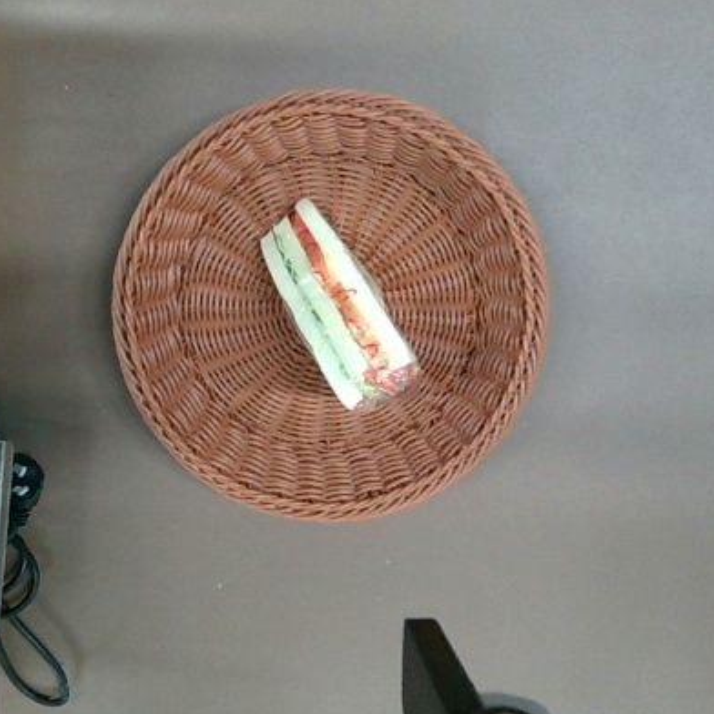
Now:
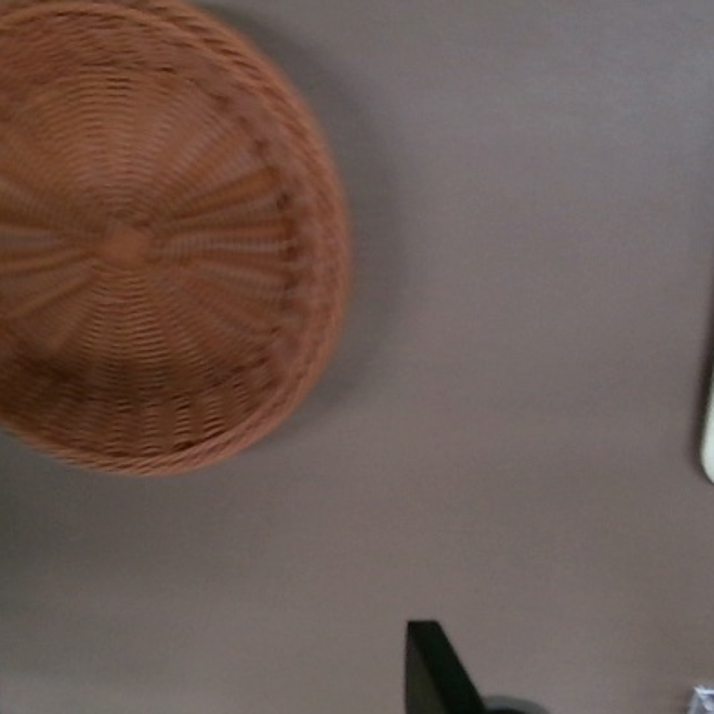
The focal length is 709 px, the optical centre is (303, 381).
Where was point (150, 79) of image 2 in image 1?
[370, 171]
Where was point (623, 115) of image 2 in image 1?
out of view
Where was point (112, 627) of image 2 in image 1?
[239, 675]
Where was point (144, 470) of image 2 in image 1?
[333, 516]
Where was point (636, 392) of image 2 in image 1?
out of view
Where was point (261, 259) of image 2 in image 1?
[447, 330]
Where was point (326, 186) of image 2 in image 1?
[534, 272]
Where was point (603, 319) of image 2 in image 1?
out of view
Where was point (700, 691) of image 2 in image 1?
out of view
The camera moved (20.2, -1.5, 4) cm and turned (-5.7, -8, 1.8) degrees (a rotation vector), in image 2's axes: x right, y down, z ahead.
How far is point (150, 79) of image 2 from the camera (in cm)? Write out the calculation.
In image 1: (370, 171)
Lens distortion: small
Corrected for the turn = (370, 171) rotated by (5.7, 8, -1.8) degrees = (468, 82)
Shift in x = 468 - 150 = 318 px
Pixels from centre = 468 - 303 = 165 px
Depth = (focal length * move right - pixels from centre * move ahead) / shift = (709 * 20.2 - 165 * 4) / 318 = (14321.8 - 660) / 318 = 13661.8 / 318 = 43.0 cm
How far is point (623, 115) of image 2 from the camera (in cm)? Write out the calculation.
In image 1: out of view, so can't triangulate
Depth: about 41.3 cm
